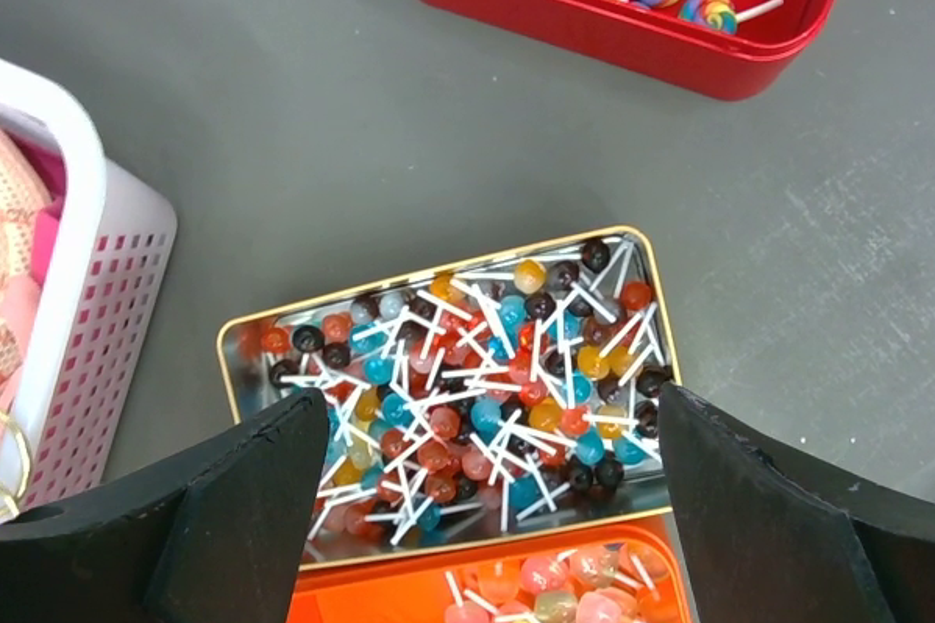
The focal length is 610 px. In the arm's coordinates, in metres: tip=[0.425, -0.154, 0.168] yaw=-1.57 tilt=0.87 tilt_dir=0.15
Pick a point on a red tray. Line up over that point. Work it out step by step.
Red tray: pixel (656, 44)
Spot straight below the gripper: (540, 360)
Offset right in the picture: about 0.048 m
Offset up in the picture: about 0.127 m
Picture right, in the arm's axes = (cos(yaw), sin(yaw)) = (cos(-1.57), sin(-1.57)) = (0.001, -1.000)
Picture up, in the arm's axes = (-sin(yaw), cos(yaw)) = (1.000, 0.001)
Move = offset right * picture right + offset up * picture up = 0.048 * (0.001, -1.000) + 0.127 * (1.000, 0.001) = (0.127, -0.048) m
Goal = tip + move = (0.425, -0.154) + (0.127, -0.048) = (0.552, -0.202) m
Distance to move = sqrt(0.127^2 + (-0.048)^2) = 0.136 m
Lined up before moving (within 0.02 m)? 0.136 >= 0.02, so no
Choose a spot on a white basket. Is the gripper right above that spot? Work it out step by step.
White basket: pixel (119, 227)
Spot straight below the gripper: (540, 360)
Offset right in the picture: about -0.172 m
Offset up in the picture: about 0.057 m
Picture right, in the arm's axes = (cos(yaw), sin(yaw)) = (cos(-1.57), sin(-1.57)) = (0.001, -1.000)
Picture up, in the arm's axes = (-sin(yaw), cos(yaw)) = (1.000, 0.001)
Move = offset right * picture right + offset up * picture up = -0.172 * (0.001, -1.000) + 0.057 * (1.000, 0.001) = (0.057, 0.172) m
Goal = tip + move = (0.425, -0.154) + (0.057, 0.172) = (0.482, 0.018) m
Distance to move = sqrt(0.057^2 + 0.172^2) = 0.181 m
Lined up (within 0.02 m)? 0.181 >= 0.02, so no
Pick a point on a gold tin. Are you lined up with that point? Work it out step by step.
Gold tin: pixel (642, 497)
Spot straight below the gripper: (540, 360)
Offset right in the picture: about 0.045 m
Offset up in the picture: about -0.061 m
Picture right, in the arm's axes = (cos(yaw), sin(yaw)) = (cos(-1.57), sin(-1.57)) = (0.001, -1.000)
Picture up, in the arm's axes = (-sin(yaw), cos(yaw)) = (1.000, 0.001)
Move = offset right * picture right + offset up * picture up = 0.045 * (0.001, -1.000) + (-0.061) * (1.000, 0.001) = (-0.061, -0.045) m
Goal = tip + move = (0.425, -0.154) + (-0.061, -0.045) = (0.364, -0.199) m
Distance to move = sqrt((-0.061)^2 + (-0.045)^2) = 0.076 m
Lined up (within 0.02 m)? 0.076 >= 0.02, so no
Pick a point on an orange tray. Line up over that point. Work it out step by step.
Orange tray: pixel (344, 606)
Spot straight below the gripper: (540, 360)
Offset right in the picture: about -0.104 m
Offset up in the picture: about -0.132 m
Picture right, in the arm's axes = (cos(yaw), sin(yaw)) = (cos(-1.57), sin(-1.57)) = (0.001, -1.000)
Picture up, in the arm's axes = (-sin(yaw), cos(yaw)) = (1.000, 0.001)
Move = offset right * picture right + offset up * picture up = -0.104 * (0.001, -1.000) + (-0.132) * (1.000, 0.001) = (-0.132, 0.104) m
Goal = tip + move = (0.425, -0.154) + (-0.132, 0.104) = (0.293, -0.050) m
Distance to move = sqrt((-0.132)^2 + 0.104^2) = 0.168 m
Lined up before moving (within 0.02 m)? 0.168 >= 0.02, so no
